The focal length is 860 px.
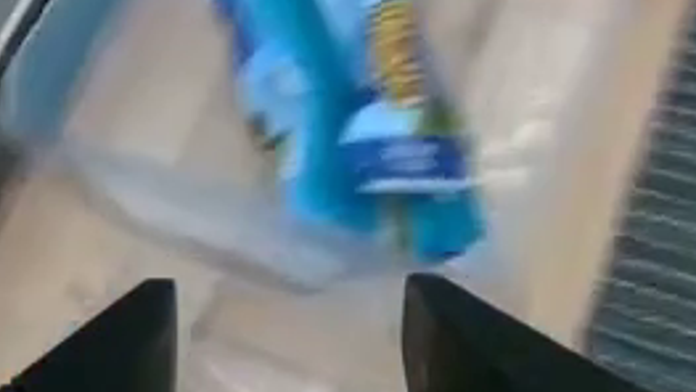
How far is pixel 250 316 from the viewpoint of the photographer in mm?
268

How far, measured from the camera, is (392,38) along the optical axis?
0.238 m

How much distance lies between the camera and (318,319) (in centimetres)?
26.4

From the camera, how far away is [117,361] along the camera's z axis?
0.254ft

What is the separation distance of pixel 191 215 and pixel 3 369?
3.23 inches

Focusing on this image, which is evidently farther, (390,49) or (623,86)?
(623,86)

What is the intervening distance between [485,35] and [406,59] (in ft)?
0.225

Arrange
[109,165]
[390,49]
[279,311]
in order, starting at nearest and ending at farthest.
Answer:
[390,49] → [279,311] → [109,165]

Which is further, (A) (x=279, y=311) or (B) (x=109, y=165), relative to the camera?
(B) (x=109, y=165)

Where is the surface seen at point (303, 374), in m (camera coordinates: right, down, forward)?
(-0.014, 0.053, 0.257)

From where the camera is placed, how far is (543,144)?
27.4 cm

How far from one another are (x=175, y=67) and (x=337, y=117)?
99 millimetres

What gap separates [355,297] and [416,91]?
6.8 cm

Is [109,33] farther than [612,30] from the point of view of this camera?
Yes

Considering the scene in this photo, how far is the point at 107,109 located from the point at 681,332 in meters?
0.204

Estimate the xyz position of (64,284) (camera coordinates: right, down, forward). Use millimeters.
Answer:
(-98, 31, 287)

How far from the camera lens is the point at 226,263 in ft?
0.912

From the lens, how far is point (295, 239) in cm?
25.7

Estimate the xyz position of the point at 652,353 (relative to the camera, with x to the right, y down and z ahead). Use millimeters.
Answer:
(79, 42, 243)

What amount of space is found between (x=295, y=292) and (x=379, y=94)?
72 millimetres

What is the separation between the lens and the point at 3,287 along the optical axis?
0.291 metres

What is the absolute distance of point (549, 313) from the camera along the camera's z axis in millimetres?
253

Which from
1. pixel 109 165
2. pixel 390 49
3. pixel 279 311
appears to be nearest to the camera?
pixel 390 49
